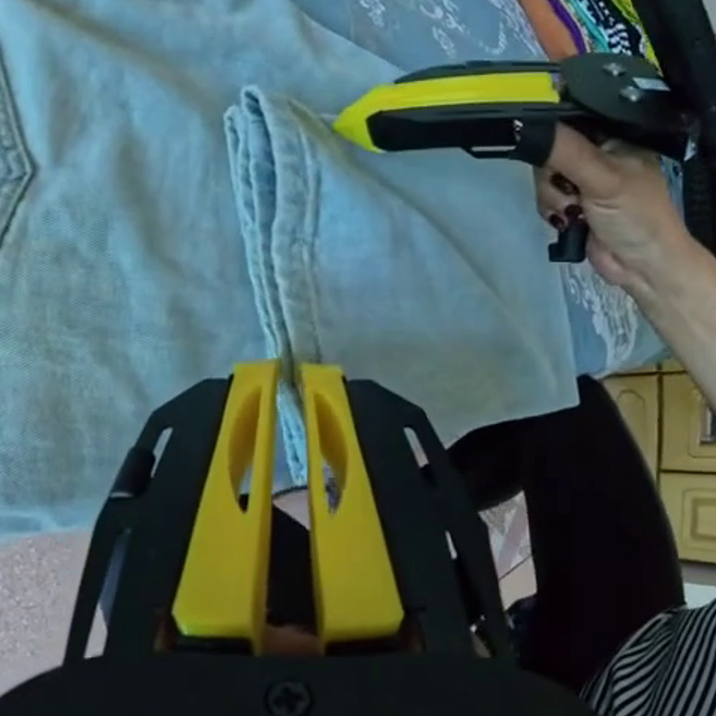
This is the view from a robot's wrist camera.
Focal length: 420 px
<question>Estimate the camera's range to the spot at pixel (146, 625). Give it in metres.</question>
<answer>0.054 m.</answer>
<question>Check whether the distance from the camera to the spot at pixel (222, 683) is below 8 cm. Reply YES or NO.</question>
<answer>YES.</answer>
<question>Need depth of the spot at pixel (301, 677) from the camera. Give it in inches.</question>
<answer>1.9 in.</answer>
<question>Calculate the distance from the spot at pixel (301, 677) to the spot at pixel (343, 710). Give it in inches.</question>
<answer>0.3 in.</answer>
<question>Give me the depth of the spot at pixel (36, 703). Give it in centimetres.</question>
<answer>3.4 cm.</answer>
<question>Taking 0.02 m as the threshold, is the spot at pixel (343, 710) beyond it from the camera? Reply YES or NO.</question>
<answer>YES.</answer>
